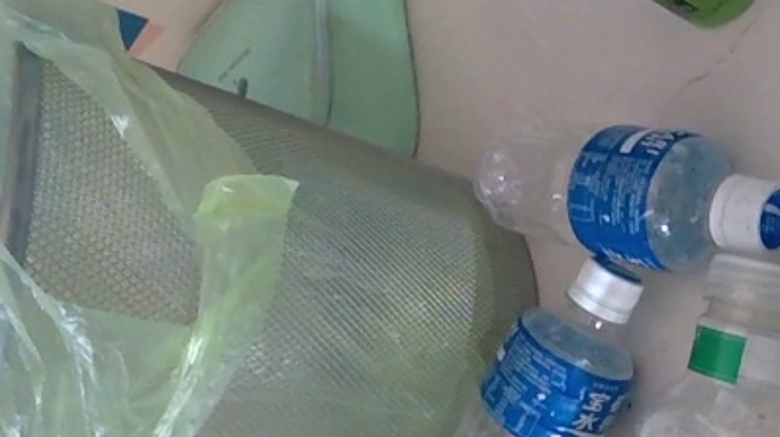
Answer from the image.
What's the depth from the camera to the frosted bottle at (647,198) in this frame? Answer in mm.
323 mm

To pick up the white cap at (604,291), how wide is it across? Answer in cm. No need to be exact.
3 cm

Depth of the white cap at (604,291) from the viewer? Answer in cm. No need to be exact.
35 cm

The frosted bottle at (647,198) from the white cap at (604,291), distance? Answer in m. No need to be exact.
0.05 m

